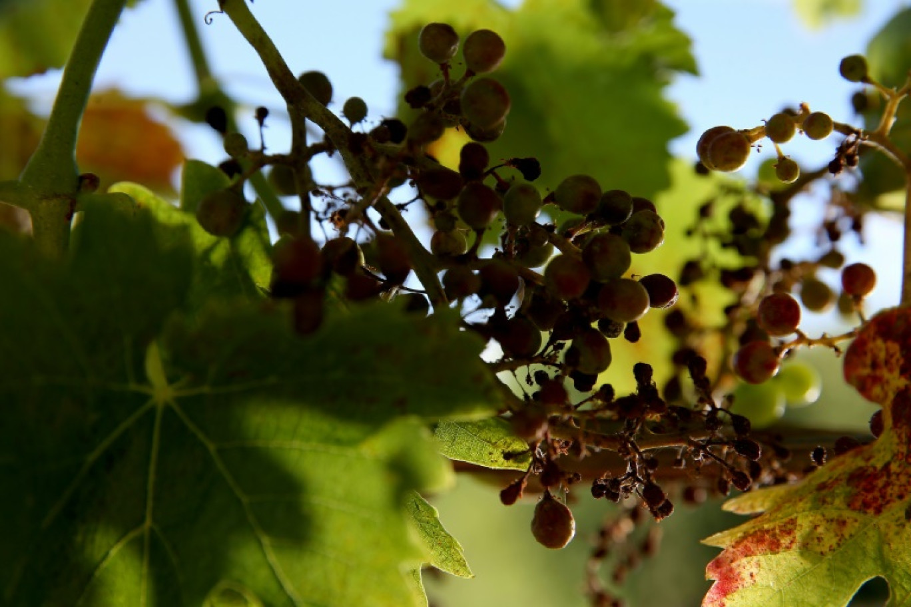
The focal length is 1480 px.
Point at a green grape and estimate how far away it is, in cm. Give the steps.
Position in the image: (759, 403)
Edges: (734, 399), (784, 408)
Apparent size = √((784 - 734)² + (408 - 399)²) = 51 px
Actual size ≈ 1.6 cm
Distance = focal length · actual size / apparent size = 1480 · 1.6 / 51 = 46.4 cm
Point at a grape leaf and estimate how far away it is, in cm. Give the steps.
Position in the image: (214, 251)
Edges: (116, 184), (265, 291)
Apparent size = √((265 - 116)² + (291 - 184)²) = 183 px
Actual size ≈ 4.2 cm
Distance = focal length · actual size / apparent size = 1480 · 4.2 / 183 = 34.0 cm
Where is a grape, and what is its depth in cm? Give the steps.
Position in the image: (623, 300)
Edges: (598, 297), (648, 302)
Apparent size = √((648 - 598)² + (302 - 297)²) = 50 px
Actual size ≈ 1.1 cm
Distance = focal length · actual size / apparent size = 1480 · 1.1 / 50 = 32.6 cm
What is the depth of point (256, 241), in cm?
33.8
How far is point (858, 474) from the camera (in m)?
0.364
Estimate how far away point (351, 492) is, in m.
0.297
